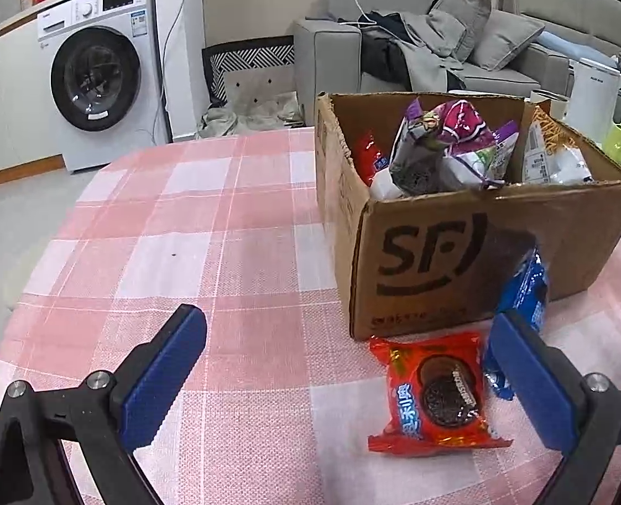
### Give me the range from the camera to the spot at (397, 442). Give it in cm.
Somewhere near 17.1 centimeters.

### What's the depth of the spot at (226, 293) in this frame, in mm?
300 millimeters, roughly.

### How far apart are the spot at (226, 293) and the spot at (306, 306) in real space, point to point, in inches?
~2.9 inches

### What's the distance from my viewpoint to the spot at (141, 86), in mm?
Its depth is about 1542 millimeters.

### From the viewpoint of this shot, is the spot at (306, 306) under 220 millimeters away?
No.

